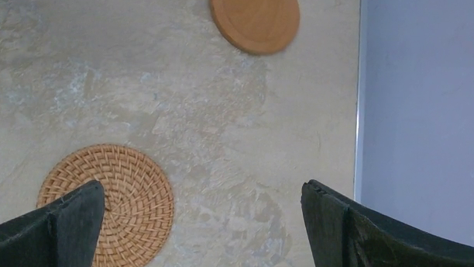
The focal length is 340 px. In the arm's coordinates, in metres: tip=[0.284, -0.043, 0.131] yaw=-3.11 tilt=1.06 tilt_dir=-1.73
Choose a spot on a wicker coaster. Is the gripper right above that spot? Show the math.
Wicker coaster: pixel (137, 223)
Spot straight below the gripper: (156, 191)
Error right in the image ≈ -0.014 m
Error up in the image ≈ -0.024 m
Image right, in the arm's axes = (cos(yaw), sin(yaw)) = (cos(-3.11), sin(-3.11)) = (-1.000, -0.032)
Image up, in the arm's axes = (-sin(yaw), cos(yaw)) = (0.032, -1.000)
Move = error right · image right + error up · image up = -0.014 · (-1.000, -0.032) + (-0.024) · (0.032, -1.000) = (0.013, 0.024) m
Goal = tip + move = (0.284, -0.043) + (0.013, 0.024) = (0.297, -0.019) m
Length of the move = √(0.013² + 0.024²) = 0.027 m
Lined up (within 0.02 m)? 0.027 ≥ 0.02, so no
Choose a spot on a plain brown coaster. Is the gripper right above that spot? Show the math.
Plain brown coaster: pixel (255, 10)
Spot straight below the gripper: (156, 191)
Error right in the image ≈ 0.087 m
Error up in the image ≈ 0.164 m
Image right, in the arm's axes = (cos(yaw), sin(yaw)) = (cos(-3.11), sin(-3.11)) = (-1.000, -0.032)
Image up, in the arm's axes = (-sin(yaw), cos(yaw)) = (0.032, -1.000)
Move = error right · image right + error up · image up = 0.087 · (-1.000, -0.032) + 0.164 · (0.032, -1.000) = (-0.082, -0.167) m
Goal = tip + move = (0.284, -0.043) + (-0.082, -0.167) = (0.202, -0.210) m
Length of the move = √((-0.082)² + (-0.167)²) = 0.186 m
Lined up (within 0.02 m)? 0.186 ≥ 0.02, so no
